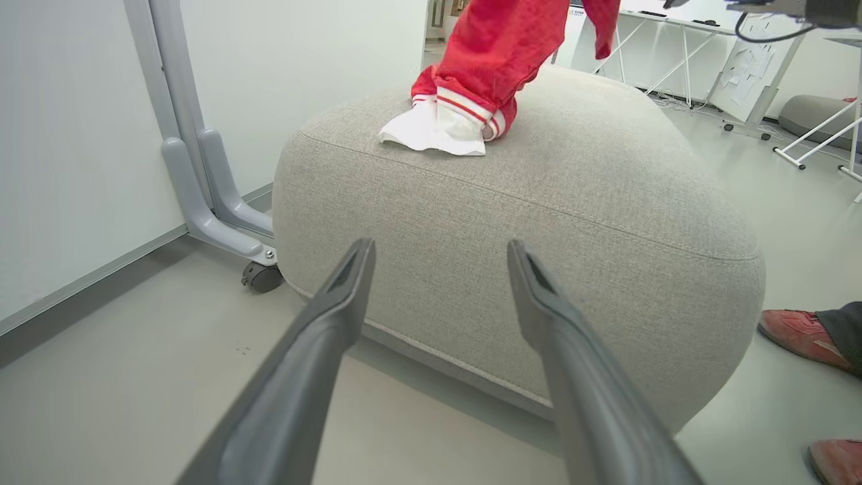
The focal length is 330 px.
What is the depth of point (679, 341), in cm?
27.9
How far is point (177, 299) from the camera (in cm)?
54.7
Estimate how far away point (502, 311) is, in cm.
32.5
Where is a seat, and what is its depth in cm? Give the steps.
Position in the image: (539, 202)
Edges: (303, 127), (754, 325)
Size in pixels = √((754 - 303)² + (325 - 127)²) = 493 px
Physical size ≈ 49.5 cm
Distance = focal length × physical size / size in pixels = 330 × 49.5 / 493 = 33.1 cm
